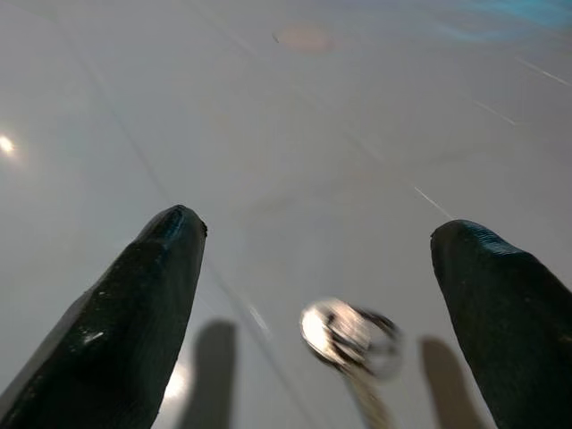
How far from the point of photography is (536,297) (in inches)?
2.53

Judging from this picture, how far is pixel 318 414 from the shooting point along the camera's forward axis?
4.63 inches

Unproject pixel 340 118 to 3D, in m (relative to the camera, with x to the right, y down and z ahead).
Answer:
(0.037, -0.059, 0.235)

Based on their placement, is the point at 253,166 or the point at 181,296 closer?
the point at 181,296

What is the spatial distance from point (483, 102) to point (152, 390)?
0.292 meters

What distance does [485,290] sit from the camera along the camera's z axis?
75mm

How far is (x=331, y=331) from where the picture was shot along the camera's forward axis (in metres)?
0.136

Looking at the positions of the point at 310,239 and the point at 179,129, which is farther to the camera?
the point at 179,129

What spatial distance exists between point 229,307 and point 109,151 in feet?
0.358

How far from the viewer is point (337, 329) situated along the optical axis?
13.7 centimetres

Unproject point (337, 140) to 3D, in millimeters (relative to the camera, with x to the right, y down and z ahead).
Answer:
(33, -41, 219)

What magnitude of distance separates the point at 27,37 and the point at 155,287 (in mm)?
282

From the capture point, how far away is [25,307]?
0.429 ft

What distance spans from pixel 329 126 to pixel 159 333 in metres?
0.183

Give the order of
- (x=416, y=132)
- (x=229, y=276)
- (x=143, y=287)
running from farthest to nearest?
(x=416, y=132), (x=229, y=276), (x=143, y=287)

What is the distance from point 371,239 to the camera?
16.9 centimetres

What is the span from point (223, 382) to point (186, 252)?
0.201 feet

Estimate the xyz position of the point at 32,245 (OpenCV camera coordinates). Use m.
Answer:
(-0.101, 0.015, 0.148)

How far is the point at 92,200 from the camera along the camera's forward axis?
16.6 cm

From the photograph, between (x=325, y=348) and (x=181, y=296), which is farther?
(x=325, y=348)

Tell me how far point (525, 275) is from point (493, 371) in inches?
0.83

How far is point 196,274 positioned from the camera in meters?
0.096

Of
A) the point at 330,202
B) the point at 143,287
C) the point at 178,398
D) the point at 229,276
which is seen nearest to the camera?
the point at 143,287
